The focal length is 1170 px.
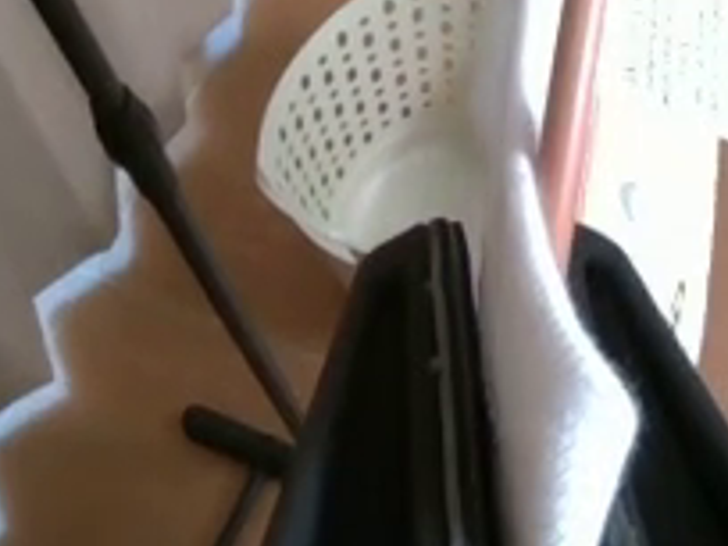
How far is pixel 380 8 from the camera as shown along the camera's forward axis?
4.468ft

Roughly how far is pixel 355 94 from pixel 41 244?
0.420 meters

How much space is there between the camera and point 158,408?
1.489 metres

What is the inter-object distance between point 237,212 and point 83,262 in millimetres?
218

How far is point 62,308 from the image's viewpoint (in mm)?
1548

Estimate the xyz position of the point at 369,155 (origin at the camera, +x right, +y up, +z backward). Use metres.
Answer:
(0.008, 0.150, -1.509)

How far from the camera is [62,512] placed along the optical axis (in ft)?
4.749

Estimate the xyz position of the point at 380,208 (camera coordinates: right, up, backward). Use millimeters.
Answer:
(22, 82, -1527)

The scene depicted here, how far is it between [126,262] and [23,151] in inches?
12.75

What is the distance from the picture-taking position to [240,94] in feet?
5.577

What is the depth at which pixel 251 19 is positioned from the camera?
5.763 ft

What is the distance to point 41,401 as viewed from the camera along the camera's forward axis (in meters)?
1.520

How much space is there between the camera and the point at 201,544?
1401 mm

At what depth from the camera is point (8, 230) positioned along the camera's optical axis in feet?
4.378

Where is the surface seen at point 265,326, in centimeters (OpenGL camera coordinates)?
(-12.6, -7.1, -151.3)
